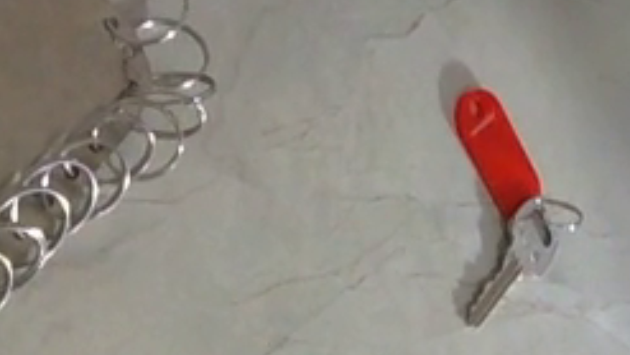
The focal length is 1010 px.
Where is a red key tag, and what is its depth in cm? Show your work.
Position in the image: (488, 136)
Edge pixels: (465, 93), (523, 203)
Size in pixels = √((523 - 465)² + (203 - 93)²) = 124 px
True size ≈ 4.2 cm
Depth = focal length · true size / size in pixels = 1010 · 4.2 / 124 = 34.2 cm
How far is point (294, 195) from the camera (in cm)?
28.6
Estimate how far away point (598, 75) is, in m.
0.38
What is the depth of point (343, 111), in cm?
30.2
